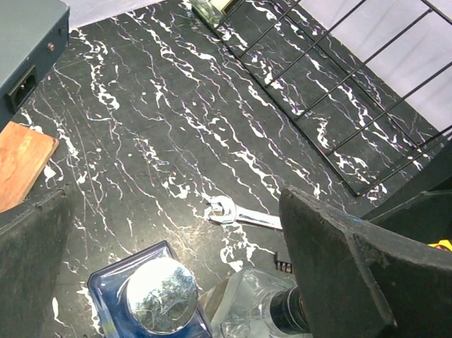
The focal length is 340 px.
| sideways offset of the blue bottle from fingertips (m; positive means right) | -0.015 |
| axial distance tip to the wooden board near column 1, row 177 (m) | 0.193 |
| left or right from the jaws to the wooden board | left |
